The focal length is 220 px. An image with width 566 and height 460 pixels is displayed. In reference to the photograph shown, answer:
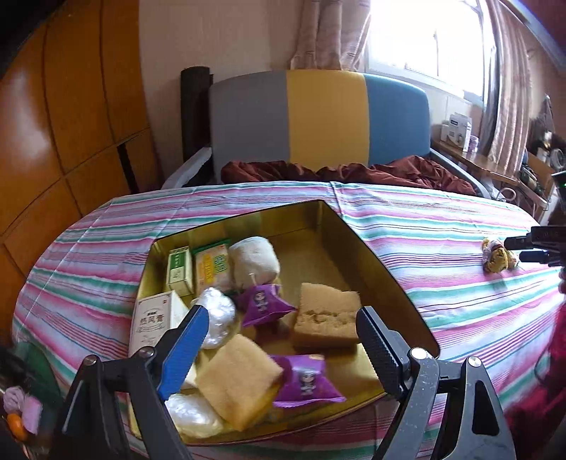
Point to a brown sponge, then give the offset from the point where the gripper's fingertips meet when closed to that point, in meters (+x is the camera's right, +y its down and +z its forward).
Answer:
(327,315), offset (0.044, 0.029, 0.065)

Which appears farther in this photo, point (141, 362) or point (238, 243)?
point (238, 243)

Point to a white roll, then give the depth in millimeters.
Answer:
(253, 262), 252 millimeters

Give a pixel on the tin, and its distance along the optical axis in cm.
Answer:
(354, 247), 27.0 cm

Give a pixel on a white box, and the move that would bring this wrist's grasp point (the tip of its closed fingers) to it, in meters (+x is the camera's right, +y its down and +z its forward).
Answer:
(152,322), offset (-0.126, 0.038, 0.047)

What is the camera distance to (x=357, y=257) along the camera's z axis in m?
0.266

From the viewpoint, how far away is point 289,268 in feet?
0.967

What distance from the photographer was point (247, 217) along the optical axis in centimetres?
31.5

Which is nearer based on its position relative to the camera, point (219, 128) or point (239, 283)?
point (239, 283)

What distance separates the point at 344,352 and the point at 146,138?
1.431 m

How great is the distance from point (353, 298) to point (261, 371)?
117 millimetres

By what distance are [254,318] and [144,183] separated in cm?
120.6

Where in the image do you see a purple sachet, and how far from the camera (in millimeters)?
(308,380), 142 millimeters

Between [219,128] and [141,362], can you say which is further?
[219,128]

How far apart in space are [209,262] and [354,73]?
3.522 ft

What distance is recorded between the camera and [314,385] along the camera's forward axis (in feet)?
0.461

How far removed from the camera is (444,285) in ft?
0.805

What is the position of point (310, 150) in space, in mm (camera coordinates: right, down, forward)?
(130, -441, 914)

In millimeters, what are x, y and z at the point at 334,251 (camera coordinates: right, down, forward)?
(78, 5, 313)

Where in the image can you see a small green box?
(180, 270)

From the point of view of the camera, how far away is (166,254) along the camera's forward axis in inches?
11.86

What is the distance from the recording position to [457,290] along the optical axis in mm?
235

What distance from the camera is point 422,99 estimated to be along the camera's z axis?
0.741 m
